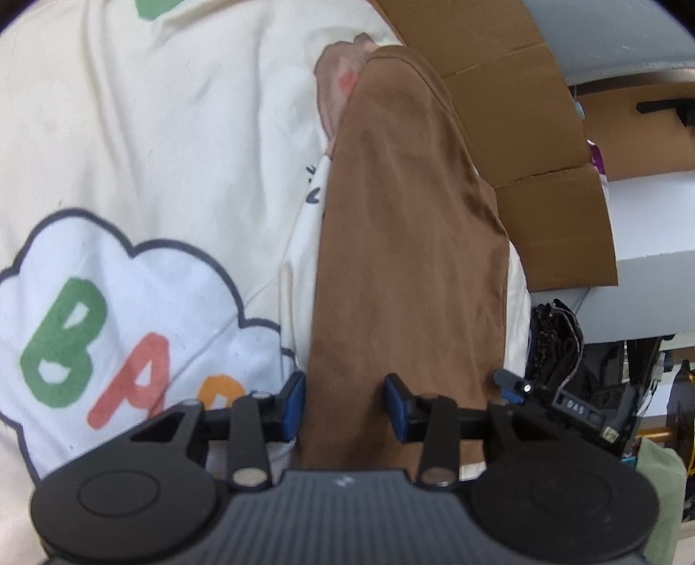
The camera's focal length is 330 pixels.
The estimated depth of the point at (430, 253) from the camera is 8.2 inches.
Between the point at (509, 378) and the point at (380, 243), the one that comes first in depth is the point at (380, 243).
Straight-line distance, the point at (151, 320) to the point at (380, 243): 4.8 inches.
